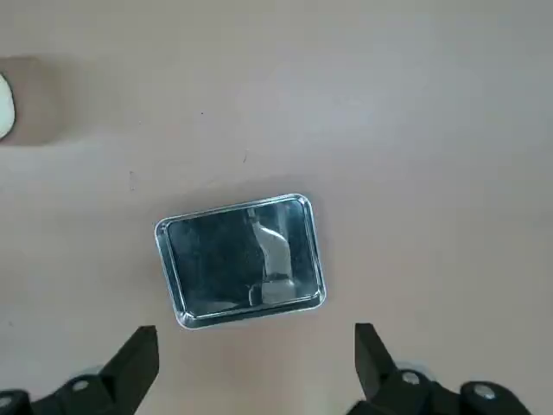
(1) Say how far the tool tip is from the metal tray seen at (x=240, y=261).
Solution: ~43 cm
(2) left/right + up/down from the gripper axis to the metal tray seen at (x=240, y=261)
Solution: left 6 cm, down 9 cm
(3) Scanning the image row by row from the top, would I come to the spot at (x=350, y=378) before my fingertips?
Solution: no
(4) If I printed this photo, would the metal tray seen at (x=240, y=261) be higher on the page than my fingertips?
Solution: yes
